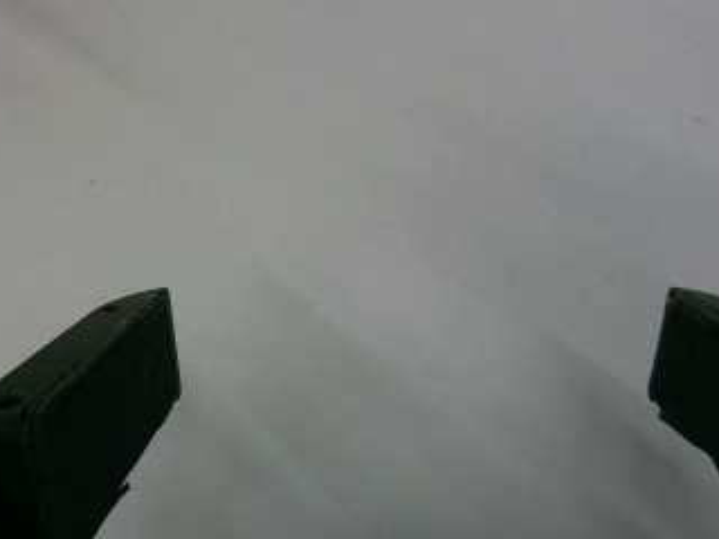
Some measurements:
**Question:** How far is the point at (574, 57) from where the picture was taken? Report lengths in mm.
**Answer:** Maybe 163 mm.

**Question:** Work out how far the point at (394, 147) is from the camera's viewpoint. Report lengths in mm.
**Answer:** Its depth is about 149 mm.

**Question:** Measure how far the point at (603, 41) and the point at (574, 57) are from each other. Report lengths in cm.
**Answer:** Somewhere around 1.4 cm.

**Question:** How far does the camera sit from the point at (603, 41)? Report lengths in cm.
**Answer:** That's 16.6 cm.

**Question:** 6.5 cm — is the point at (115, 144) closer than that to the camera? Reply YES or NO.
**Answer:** NO

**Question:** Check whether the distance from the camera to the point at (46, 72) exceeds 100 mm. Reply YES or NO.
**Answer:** YES

